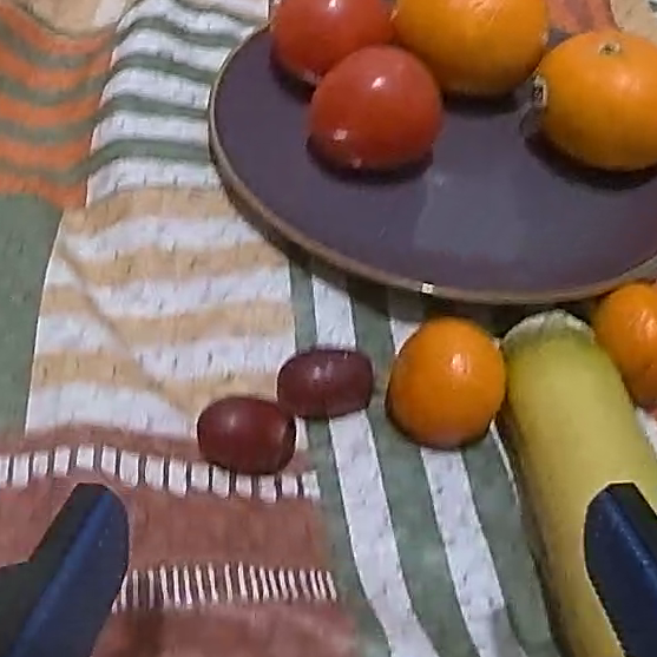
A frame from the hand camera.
Q1. To get to the dark purple plate @ (498,221) in this view, which way must the red tomato @ (380,104) slide, left or right?
A1. right

Q2. Without touching the camera, which way should the small orange @ (446,391) be moved sideways so that it's centred horizontally in the frame?
A2. left

Q3. Ignoring horizontal offset, is the small orange @ (446,391) down or up from the red tomato @ (380,104) in the frame?
A3. down

Q4. Relative to the photo, should the dark purple plate @ (498,221) be pushed down or up so it arrives at the small orange @ (446,391)?
A4. down

